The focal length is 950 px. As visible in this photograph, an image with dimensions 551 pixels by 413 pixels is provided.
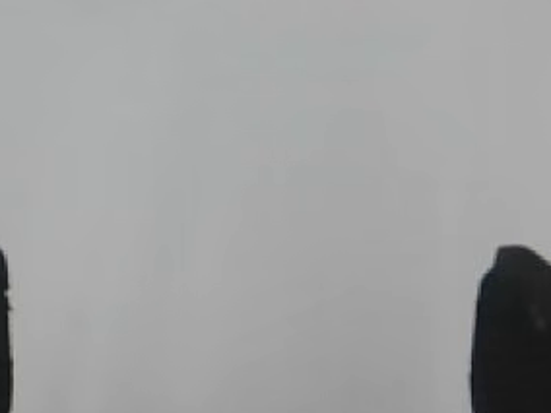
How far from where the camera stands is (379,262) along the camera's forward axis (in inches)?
13.67

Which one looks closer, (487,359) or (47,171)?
(487,359)

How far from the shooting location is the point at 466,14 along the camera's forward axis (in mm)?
405

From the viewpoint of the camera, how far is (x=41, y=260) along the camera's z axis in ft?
1.115

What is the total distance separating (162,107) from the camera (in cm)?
37.4

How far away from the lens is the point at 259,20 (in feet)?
1.305

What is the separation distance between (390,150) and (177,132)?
83 mm

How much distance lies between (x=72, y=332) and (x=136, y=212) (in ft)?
0.162

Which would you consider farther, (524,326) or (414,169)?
(414,169)

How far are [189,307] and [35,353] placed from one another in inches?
2.08

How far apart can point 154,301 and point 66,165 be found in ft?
0.212

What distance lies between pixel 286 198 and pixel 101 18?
11.4 centimetres

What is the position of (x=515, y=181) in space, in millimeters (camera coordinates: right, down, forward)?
(91, -10, 367)

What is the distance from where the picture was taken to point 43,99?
0.372m

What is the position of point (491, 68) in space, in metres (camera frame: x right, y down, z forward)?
(0.089, -0.057, 0.392)

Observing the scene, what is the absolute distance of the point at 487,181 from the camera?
366 mm

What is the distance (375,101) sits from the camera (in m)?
0.381

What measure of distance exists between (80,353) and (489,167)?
0.545ft

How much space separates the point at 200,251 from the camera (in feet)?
1.132

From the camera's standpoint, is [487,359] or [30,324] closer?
[487,359]

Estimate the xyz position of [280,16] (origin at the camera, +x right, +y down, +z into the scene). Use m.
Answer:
(0.002, -0.081, 0.400)
